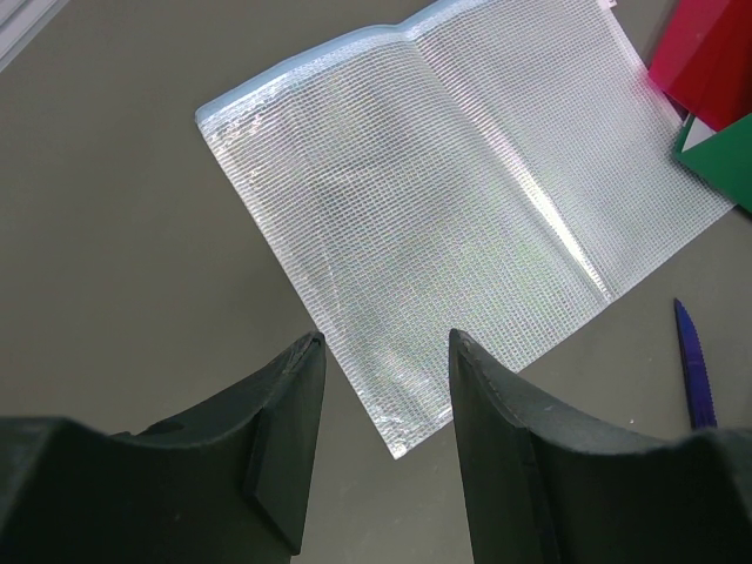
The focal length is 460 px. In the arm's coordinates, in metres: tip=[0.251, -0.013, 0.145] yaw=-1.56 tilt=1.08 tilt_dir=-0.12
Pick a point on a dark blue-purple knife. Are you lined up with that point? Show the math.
Dark blue-purple knife: pixel (696, 375)
Where the gripper would land if lowered vertically: (335, 356)
Offset right in the image ≈ 0.255 m
Offset up in the image ≈ -0.011 m
Image right, in the arm's axes = (cos(yaw), sin(yaw)) = (cos(-1.56), sin(-1.56)) = (0.011, -1.000)
Image up, in the arm's axes = (-sin(yaw), cos(yaw)) = (1.000, 0.011)
Move = offset right × image right + offset up × image up = 0.255 × (0.011, -1.000) + (-0.011) × (1.000, 0.011) = (-0.008, -0.255) m
Goal = tip + move = (0.251, -0.013) + (-0.008, -0.255) = (0.243, -0.268) m
Length of the move = √((-0.008)² + (-0.255)²) = 0.255 m
Lined up (within 0.02 m)? 0.255 ≥ 0.02, so no
